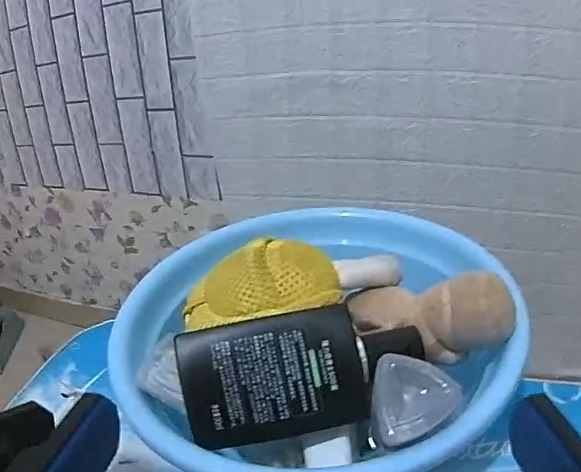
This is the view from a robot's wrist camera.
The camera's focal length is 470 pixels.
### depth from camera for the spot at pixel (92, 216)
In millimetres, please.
Approximately 1066 mm.

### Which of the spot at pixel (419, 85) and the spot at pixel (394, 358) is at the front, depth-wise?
I'd say the spot at pixel (394, 358).

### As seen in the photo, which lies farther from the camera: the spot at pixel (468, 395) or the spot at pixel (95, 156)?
The more distant is the spot at pixel (95, 156).

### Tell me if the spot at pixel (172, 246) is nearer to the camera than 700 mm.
Nope

